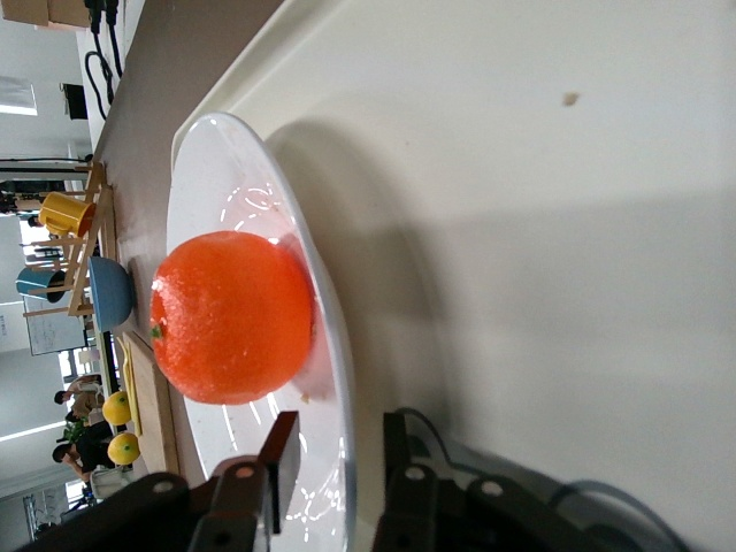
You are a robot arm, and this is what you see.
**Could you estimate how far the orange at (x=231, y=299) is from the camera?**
Looking through the camera, the orange at (x=231, y=299) is about 164 millimeters away.

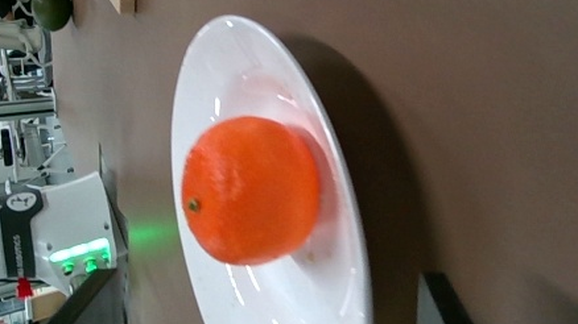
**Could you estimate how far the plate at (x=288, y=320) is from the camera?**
Looking through the camera, the plate at (x=288, y=320) is about 282 millimeters away.

